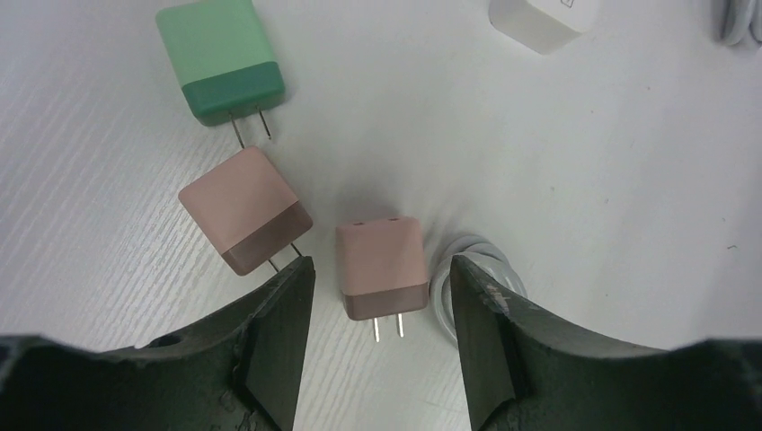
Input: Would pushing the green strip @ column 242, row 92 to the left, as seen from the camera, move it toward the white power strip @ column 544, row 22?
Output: no
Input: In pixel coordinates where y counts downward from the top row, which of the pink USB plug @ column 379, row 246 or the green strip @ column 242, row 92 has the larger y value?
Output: the pink USB plug
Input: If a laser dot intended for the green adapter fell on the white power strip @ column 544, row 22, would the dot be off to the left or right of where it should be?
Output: right
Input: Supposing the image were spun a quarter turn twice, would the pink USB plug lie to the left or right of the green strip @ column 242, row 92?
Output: left
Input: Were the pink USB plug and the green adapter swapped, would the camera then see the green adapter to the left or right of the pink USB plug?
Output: right
